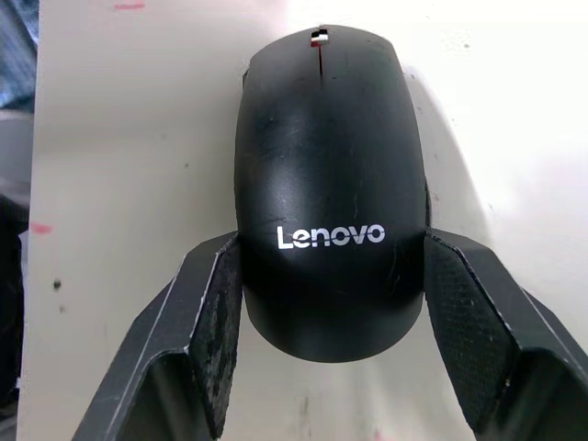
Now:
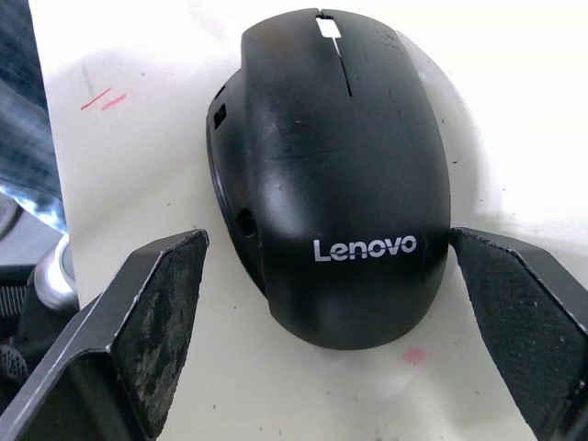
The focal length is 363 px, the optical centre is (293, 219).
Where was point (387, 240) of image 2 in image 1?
moved
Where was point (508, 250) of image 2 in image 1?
on the gripper
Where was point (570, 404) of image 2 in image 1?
on the gripper
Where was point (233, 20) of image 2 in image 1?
out of view
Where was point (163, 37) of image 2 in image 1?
out of view
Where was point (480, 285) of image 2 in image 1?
on the gripper
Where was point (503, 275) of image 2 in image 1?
on the gripper
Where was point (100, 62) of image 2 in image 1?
out of view
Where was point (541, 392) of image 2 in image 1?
on the gripper
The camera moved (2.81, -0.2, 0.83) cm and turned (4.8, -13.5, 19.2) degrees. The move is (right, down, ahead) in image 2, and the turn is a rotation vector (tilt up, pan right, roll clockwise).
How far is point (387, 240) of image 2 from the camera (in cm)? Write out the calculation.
In image 1: it moved, so can't triangulate
Depth by eye ≈ 9.2 cm
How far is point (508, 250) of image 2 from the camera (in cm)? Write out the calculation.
In image 1: it moves with the camera, so can't triangulate
Depth by eye ≈ 7.5 cm
